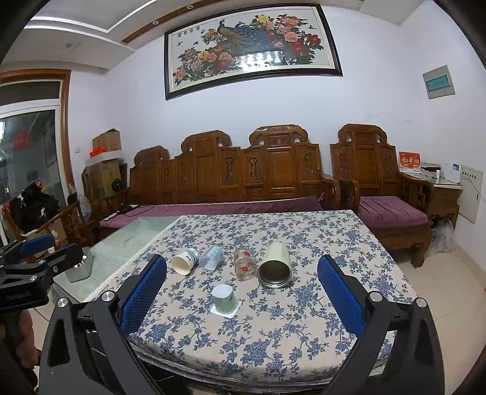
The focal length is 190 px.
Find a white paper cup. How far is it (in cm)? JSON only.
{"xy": [184, 261], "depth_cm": 54.5}
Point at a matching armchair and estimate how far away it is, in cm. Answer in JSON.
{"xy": [392, 202], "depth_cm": 113.5}
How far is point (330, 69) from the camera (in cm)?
125.5
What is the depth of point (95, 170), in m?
1.67
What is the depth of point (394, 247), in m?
0.90
